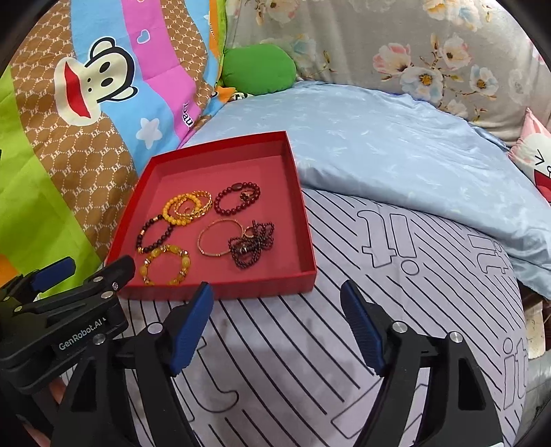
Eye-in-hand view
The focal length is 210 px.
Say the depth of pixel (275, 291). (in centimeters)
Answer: 20
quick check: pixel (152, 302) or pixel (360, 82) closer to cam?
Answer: pixel (152, 302)
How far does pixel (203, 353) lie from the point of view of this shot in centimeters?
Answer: 17
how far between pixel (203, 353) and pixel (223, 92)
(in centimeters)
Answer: 76
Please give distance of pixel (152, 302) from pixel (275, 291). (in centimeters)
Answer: 15
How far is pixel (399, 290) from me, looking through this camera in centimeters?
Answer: 21
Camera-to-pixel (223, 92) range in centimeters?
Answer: 62
